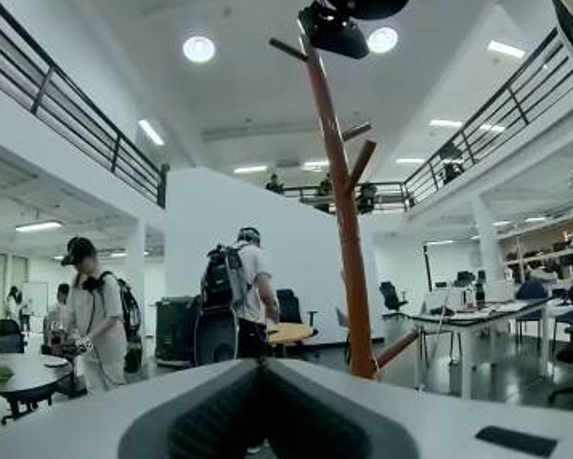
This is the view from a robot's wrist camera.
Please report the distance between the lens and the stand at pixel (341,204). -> 40.1 cm
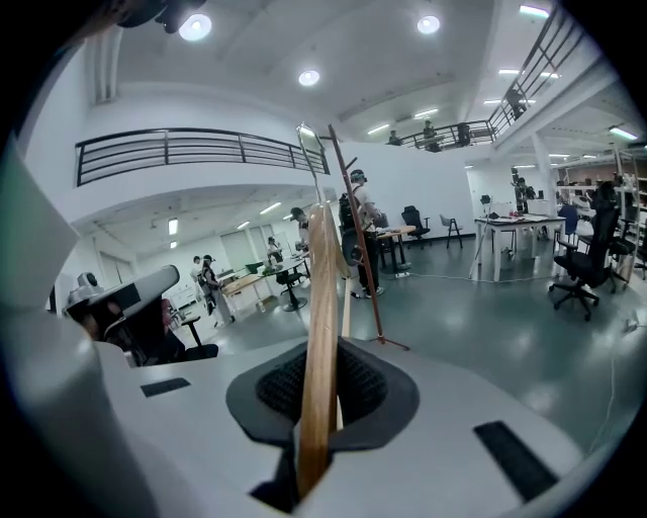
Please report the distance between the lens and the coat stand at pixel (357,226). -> 94.2 cm
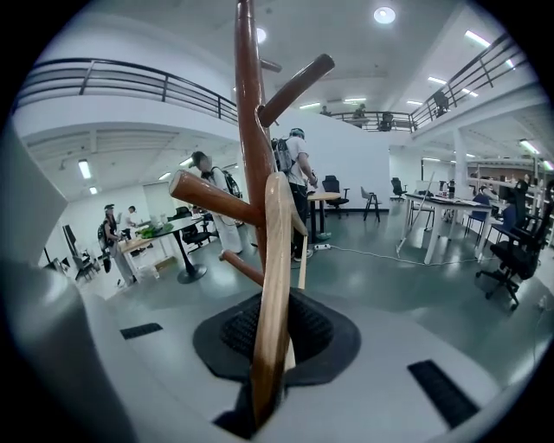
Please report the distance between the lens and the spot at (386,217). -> 297.0 cm
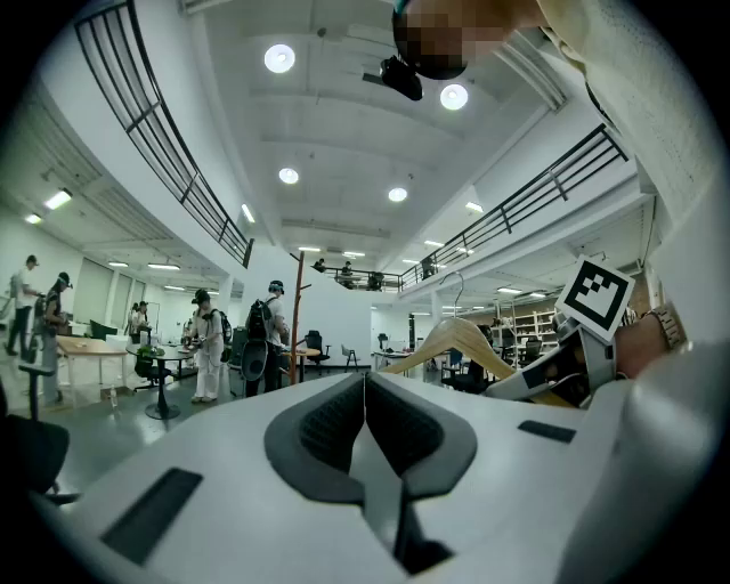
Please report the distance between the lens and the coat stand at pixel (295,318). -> 121.6 cm
